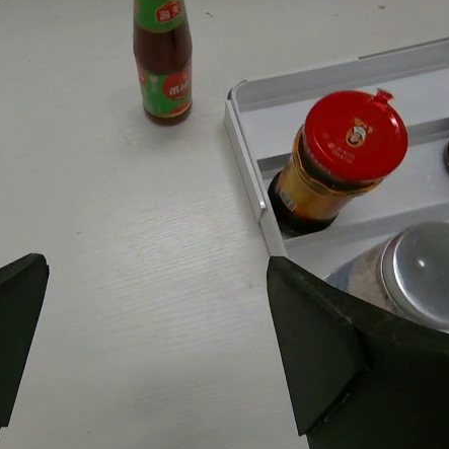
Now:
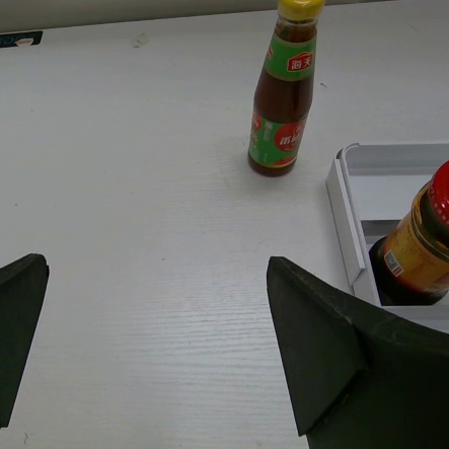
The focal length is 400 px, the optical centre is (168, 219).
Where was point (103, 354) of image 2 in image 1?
[39, 339]
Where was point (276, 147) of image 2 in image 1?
[167, 98]
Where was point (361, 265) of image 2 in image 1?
[262, 205]
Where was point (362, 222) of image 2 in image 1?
[258, 162]
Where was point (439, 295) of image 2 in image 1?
[328, 221]
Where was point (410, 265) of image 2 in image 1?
[301, 200]
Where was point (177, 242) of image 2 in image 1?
[89, 213]
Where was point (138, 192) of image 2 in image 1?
[39, 167]
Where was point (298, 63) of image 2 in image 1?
[166, 13]
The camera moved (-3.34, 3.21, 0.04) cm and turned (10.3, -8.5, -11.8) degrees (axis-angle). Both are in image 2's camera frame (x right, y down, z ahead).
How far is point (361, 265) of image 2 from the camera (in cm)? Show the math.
Same point in image 1: (262, 205)
Lens distortion: small
Without the rotation = (262, 205) rotated by (-10.3, 8.5, 11.8) degrees = (322, 305)
Disparity in y = 305 - 265 = 40 px
Pixels from centre = 305 - 219 = 86 px
Depth = (focal length × move down - pixels from centre × move ahead) / disparity = (400 × 3.21 - 86 × 0.04) / 40 = (1284 - 3.44) / 40 = 1280.56 / 40 = 32.0 cm
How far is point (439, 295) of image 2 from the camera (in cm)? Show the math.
Same point in image 1: (328, 221)
Lens distortion: small
Without the rotation = (328, 221) rotated by (-10.3, 8.5, 11.8) degrees = (395, 339)
Disparity in x = 395 - 439 = -44 px
Pixels from centre = 395 - 168 = 227 px
Depth = (focal length × move right - pixels from centre × move ahead) / disparity = (400 × (-3.34) - 227 × 0.04) / (-44) = (-1336 - 9.08) / (-44) = -1345.08 / (-44) = 30.6 cm
